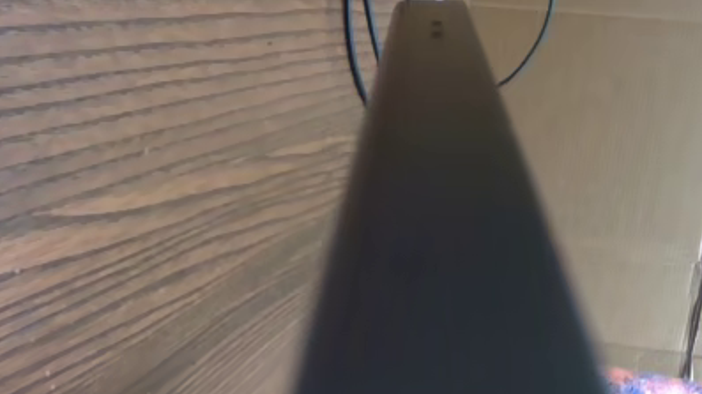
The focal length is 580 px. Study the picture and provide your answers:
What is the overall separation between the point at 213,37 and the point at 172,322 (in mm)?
119

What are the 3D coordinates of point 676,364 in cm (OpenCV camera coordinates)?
(57.5, 29.8, 93.5)

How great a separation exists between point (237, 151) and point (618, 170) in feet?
2.571

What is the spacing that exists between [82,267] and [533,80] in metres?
0.833

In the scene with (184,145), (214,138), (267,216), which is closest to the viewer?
(184,145)

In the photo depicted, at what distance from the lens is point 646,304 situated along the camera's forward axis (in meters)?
0.929

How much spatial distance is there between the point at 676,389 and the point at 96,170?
1060 millimetres

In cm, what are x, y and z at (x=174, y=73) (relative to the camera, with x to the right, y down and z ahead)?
(-6.6, -4.7, 23.1)

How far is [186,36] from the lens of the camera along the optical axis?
0.772 ft

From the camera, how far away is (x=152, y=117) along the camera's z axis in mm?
222

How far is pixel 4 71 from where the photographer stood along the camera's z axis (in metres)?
0.165

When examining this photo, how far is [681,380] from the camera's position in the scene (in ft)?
3.079

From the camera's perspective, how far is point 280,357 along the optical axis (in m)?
0.352

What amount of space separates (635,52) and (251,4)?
0.759 metres

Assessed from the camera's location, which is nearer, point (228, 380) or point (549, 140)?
point (228, 380)

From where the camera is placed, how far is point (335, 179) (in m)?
0.409

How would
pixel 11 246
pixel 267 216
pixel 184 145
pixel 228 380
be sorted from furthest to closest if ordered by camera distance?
pixel 267 216
pixel 228 380
pixel 184 145
pixel 11 246

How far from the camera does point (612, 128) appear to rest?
34.70 inches

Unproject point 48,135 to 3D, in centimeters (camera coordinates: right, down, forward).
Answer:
(-8.6, -1.8, 18.0)

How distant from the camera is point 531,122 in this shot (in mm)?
924

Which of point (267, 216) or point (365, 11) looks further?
point (365, 11)

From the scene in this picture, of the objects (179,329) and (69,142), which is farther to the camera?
(179,329)

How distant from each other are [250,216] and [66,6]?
14.0 cm
